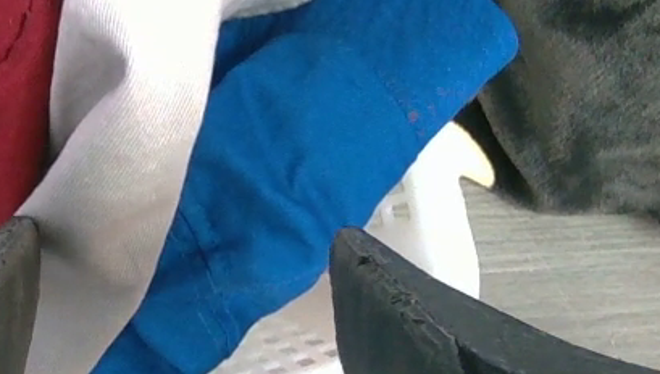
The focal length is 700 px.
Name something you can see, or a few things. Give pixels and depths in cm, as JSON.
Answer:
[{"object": "blue hat", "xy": [331, 136], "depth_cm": 21.0}, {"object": "grey hat", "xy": [154, 7], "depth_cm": 13.3}]

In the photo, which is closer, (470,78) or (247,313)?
(247,313)

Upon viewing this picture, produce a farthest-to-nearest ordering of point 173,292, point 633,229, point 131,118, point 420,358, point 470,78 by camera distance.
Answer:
point 633,229 > point 470,78 > point 173,292 > point 131,118 > point 420,358

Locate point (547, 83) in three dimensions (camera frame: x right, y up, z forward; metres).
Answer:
(0.094, 0.046, 0.329)

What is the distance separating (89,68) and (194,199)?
63 mm

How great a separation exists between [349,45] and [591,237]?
9.49 inches

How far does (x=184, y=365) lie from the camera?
0.21 meters

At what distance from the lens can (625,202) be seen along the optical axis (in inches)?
15.22

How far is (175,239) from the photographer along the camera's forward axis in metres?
0.20

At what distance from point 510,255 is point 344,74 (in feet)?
0.67

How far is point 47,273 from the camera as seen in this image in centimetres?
14.2

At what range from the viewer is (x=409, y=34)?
0.23 metres

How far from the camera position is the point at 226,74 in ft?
0.69

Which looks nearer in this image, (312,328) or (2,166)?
(2,166)

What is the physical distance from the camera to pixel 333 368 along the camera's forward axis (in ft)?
0.74

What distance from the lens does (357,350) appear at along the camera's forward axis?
128 mm

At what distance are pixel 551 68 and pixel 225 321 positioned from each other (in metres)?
0.20

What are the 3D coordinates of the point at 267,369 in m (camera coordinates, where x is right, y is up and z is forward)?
(-0.021, -0.059, 0.229)
